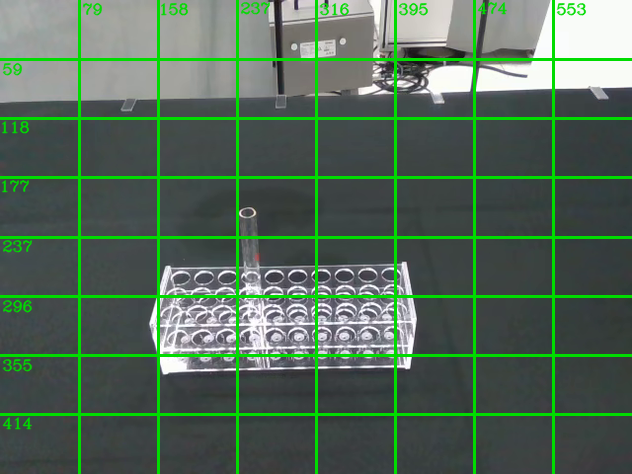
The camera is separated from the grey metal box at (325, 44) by 217.3 centimeters.
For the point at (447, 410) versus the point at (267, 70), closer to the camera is the point at (447, 410).
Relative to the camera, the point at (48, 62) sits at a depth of 141.2 centimeters.
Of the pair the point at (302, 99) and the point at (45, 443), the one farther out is the point at (302, 99).
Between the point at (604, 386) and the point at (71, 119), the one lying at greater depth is the point at (71, 119).
